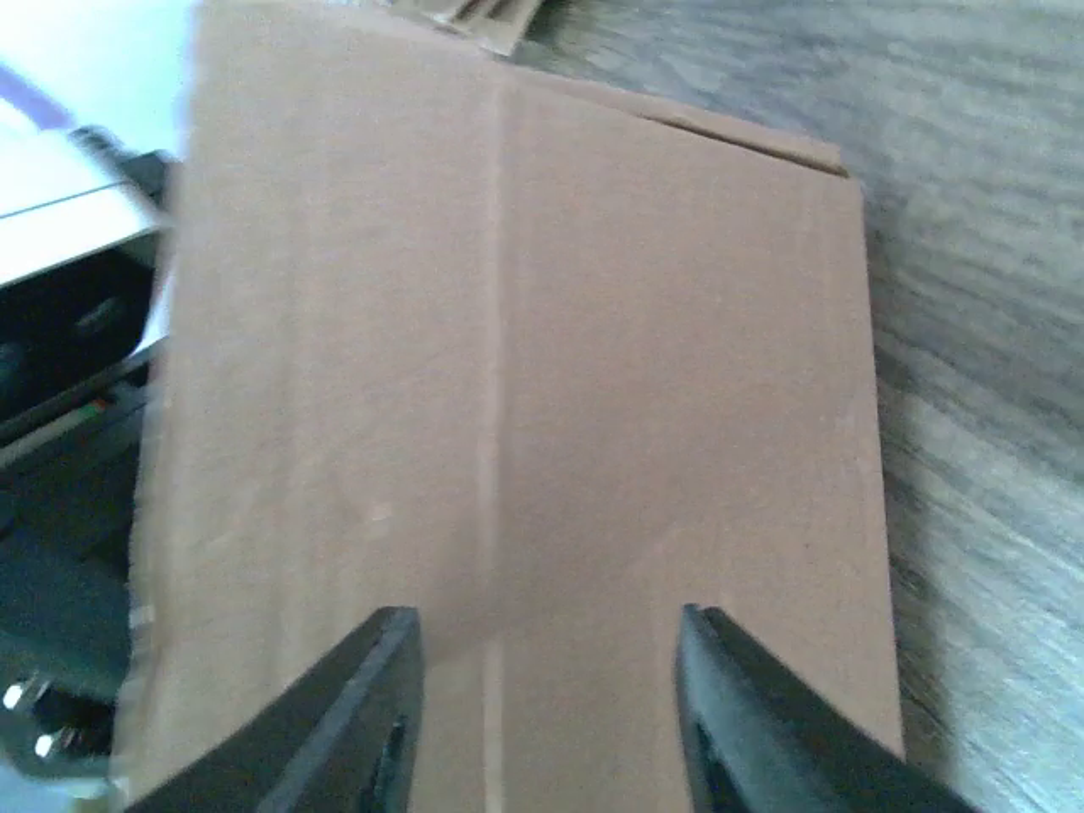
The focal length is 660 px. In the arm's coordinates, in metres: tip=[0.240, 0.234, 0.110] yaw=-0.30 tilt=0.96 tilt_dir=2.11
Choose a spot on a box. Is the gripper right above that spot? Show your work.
Box: at (517, 371)
Spot straight below the gripper: (640, 627)
Offset right in the picture ~ -0.014 m
Offset up in the picture ~ 0.043 m
Picture right, in the arm's axes = (cos(yaw), sin(yaw)) = (cos(-0.30), sin(-0.30)) = (0.955, -0.296)
Picture up, in the arm's axes = (-sin(yaw), cos(yaw)) = (0.296, 0.955)
Move = offset right * picture right + offset up * picture up = -0.014 * (0.955, -0.296) + 0.043 * (0.296, 0.955) = (-0.001, 0.045) m
Goal = tip + move = (0.240, 0.234) + (-0.001, 0.045) = (0.239, 0.279) m
Length of the move = sqrt((-0.001)**2 + 0.045**2) = 0.045 m
Lined up (within 0.02 m)? 0.045 >= 0.02, so no
